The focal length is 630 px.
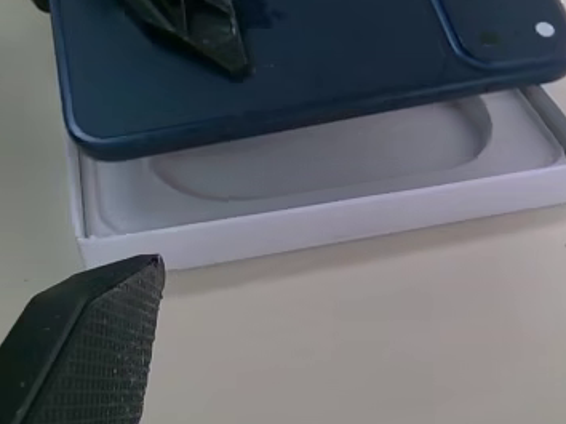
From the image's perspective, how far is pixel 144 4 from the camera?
17.7 centimetres

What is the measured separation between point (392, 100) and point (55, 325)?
0.128 metres

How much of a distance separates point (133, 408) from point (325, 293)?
122mm

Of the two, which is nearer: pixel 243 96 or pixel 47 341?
pixel 47 341

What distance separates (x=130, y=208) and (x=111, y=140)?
1.81 inches

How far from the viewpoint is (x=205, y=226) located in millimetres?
194

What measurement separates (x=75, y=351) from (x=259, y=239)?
0.442 feet

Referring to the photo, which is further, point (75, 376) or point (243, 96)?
point (243, 96)

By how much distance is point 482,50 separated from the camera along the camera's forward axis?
0.184 m

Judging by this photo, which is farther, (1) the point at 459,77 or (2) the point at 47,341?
(1) the point at 459,77

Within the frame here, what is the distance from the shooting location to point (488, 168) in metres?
0.224

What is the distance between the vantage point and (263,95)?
0.562 ft

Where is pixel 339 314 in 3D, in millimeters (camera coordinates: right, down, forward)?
(18, 33, 199)

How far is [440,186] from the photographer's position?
0.684 feet

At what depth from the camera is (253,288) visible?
0.670ft

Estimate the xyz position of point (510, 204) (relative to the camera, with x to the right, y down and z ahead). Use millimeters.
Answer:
(82, -3, 221)

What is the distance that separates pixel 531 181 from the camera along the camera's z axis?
215 mm

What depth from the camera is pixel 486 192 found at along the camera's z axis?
21.4 centimetres

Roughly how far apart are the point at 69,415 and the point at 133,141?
0.108 meters

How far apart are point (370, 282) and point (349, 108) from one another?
6.2cm

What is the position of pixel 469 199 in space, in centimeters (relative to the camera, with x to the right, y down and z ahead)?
(6.4, -0.4, 21.4)
